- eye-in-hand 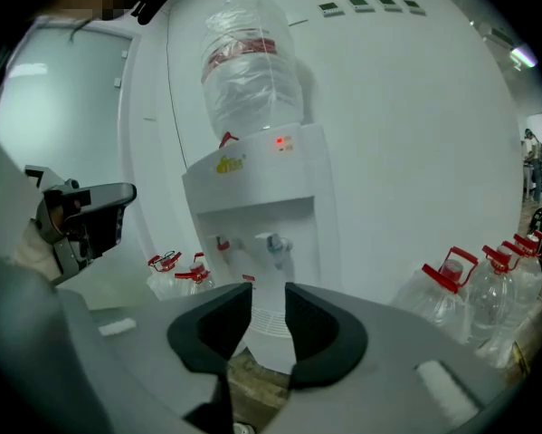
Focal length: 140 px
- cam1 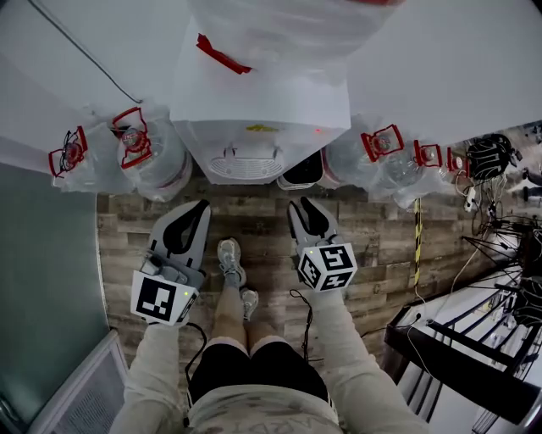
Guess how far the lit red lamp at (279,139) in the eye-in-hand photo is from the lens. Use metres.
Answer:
0.172 m
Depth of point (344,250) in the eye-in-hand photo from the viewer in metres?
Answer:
0.451 m
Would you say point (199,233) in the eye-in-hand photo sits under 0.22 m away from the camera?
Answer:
no
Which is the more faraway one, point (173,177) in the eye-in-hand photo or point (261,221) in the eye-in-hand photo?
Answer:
point (173,177) in the eye-in-hand photo
